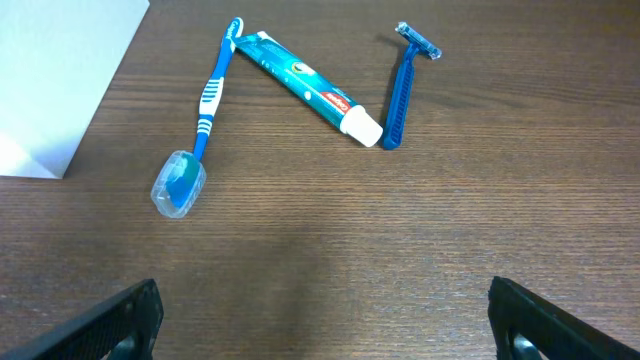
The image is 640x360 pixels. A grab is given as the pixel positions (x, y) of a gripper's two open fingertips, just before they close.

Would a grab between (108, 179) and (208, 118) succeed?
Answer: No

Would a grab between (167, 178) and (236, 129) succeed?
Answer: No

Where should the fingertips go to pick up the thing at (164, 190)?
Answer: [[153, 181], [213, 198]]

